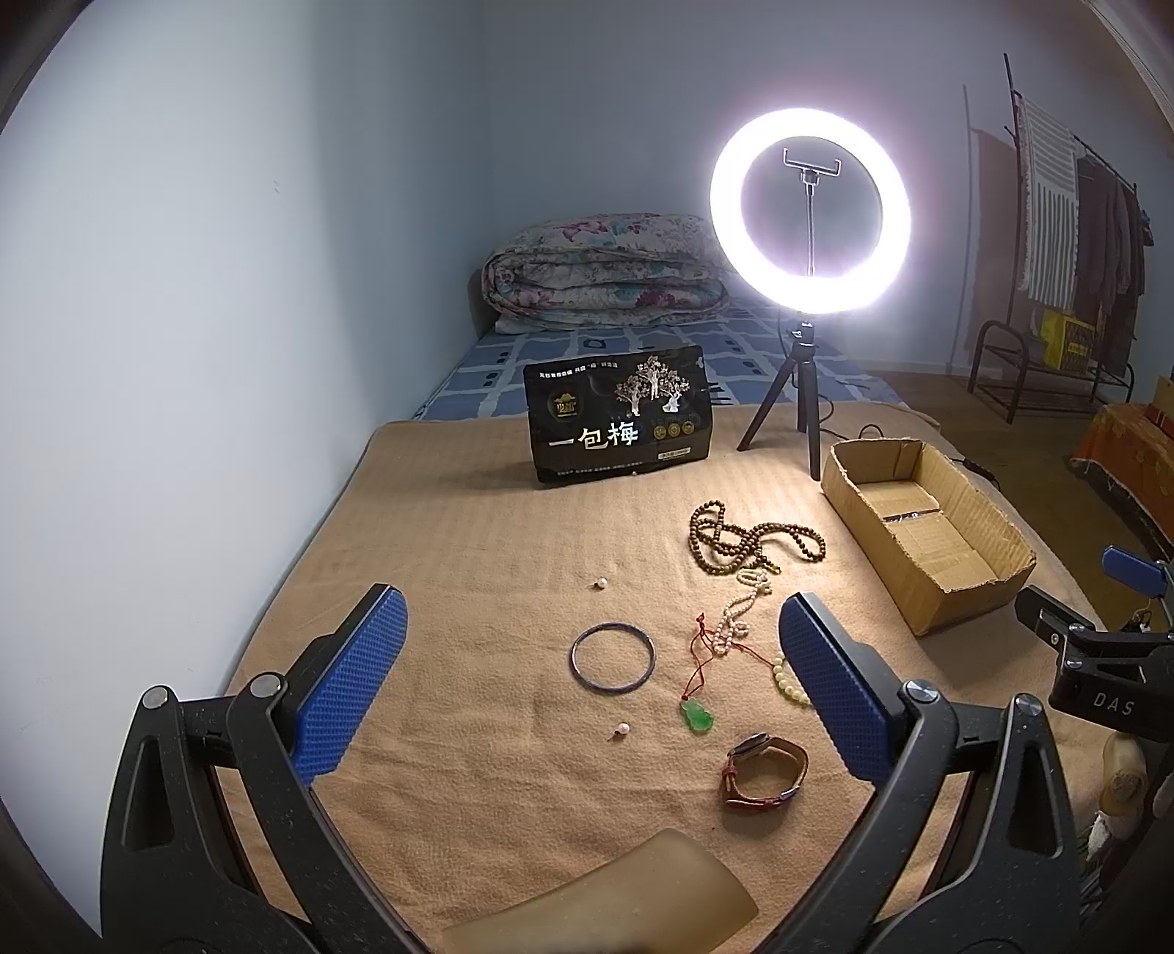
Does the black snack bag stretch wider than 0.3 meters? Return a boolean.
False
longest dimension the black snack bag
Give it in meters.
0.235
depth from camera for the cardboard box located at (947, 555)
Give it in meters.
0.383
